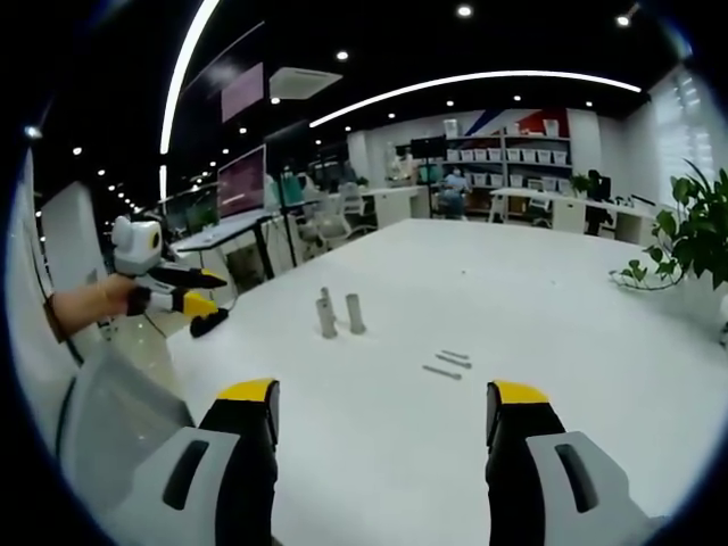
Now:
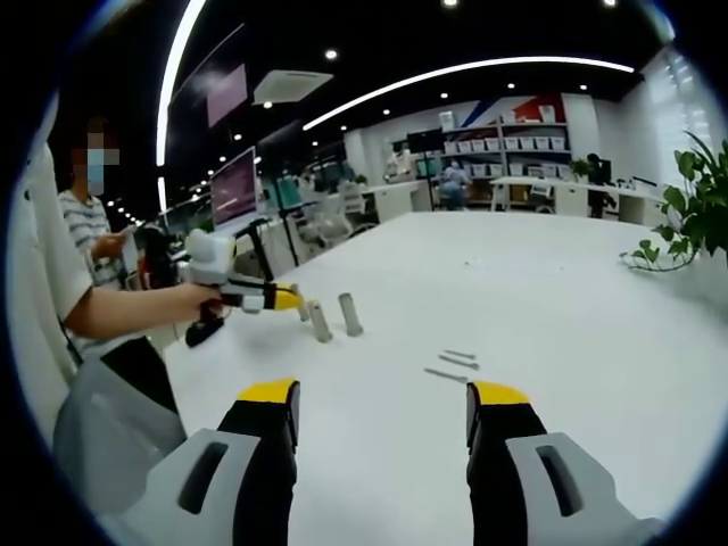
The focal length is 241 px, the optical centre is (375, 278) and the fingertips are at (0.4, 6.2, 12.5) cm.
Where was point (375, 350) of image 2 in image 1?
[378, 348]
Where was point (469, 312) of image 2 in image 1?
[464, 317]
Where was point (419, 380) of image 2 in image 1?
[418, 378]
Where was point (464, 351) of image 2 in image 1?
[459, 352]
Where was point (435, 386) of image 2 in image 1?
[432, 383]
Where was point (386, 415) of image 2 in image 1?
[387, 406]
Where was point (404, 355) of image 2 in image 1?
[404, 354]
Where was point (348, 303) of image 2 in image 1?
[354, 303]
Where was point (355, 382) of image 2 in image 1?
[358, 376]
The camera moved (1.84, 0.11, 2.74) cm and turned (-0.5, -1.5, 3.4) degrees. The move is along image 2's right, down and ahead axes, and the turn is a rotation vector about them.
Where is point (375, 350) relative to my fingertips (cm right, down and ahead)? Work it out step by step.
Same point in image 1: (378, 348)
Lens distortion: small
Corrected for the turn = (378, 348) rotated by (0.5, 1.5, -3.4) degrees = (388, 345)
Shift in x = 388 - 375 = 13 px
Pixels from centre = 388 - 375 = 13 px
Depth = (focal length * move right - pixels from centre * move ahead) / shift = (241 * 1.84 - 13 * 2.74) / 13 = (443.44 - 35.62) / 13 = 407.82 / 13 = 31.4 cm
Right of the camera ≈ 0.0 cm
Down from the camera ≈ 9.8 cm
Offset = (right, down, depth) - fingertips = (0.0, 9.8, 31.4) - (0.4, 6.2, 12.5) = (-0.4, 3.6, 18.9) cm
Would closing now pinch that exact spot? no
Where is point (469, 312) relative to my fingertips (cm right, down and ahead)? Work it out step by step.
Same point in image 1: (464, 317)
Lens distortion: small
Corrected for the turn = (464, 317) rotated by (0.5, 1.5, -3.4) degrees = (473, 310)
Shift in x = 473 - 469 = 4 px, too small to triangulate
Depth ≈ 35.4 cm
Right of the camera ≈ 14.5 cm
Down from the camera ≈ 5.3 cm
Offset = (right, down, depth) - fingertips = (14.5, 5.3, 35.4) - (0.4, 6.2, 12.5) = (14.1, -0.9, 22.9) cm
Would closing now pinch that exact spot? no
